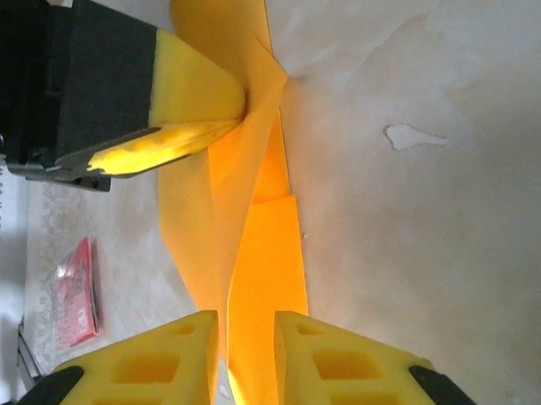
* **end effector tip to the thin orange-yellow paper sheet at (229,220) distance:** 0.052 m.
